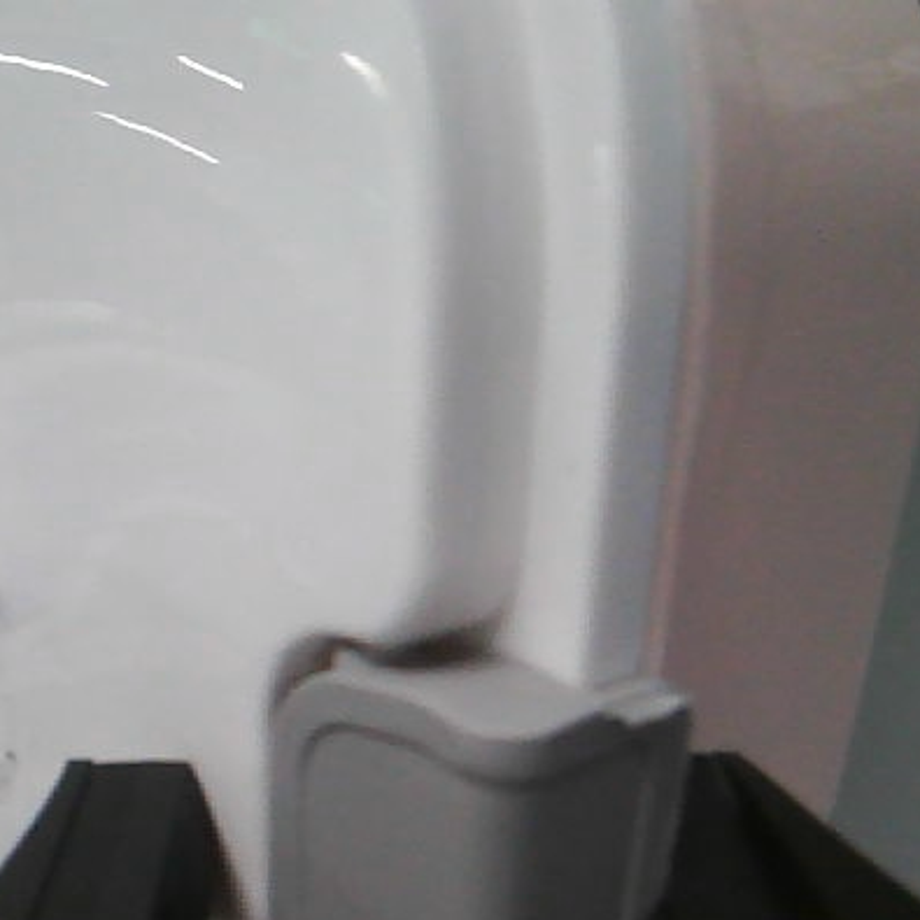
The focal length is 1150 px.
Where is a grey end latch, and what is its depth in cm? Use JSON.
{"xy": [460, 886], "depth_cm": 8.3}
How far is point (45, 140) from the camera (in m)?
0.104
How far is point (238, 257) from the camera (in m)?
0.091
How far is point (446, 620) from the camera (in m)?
0.087
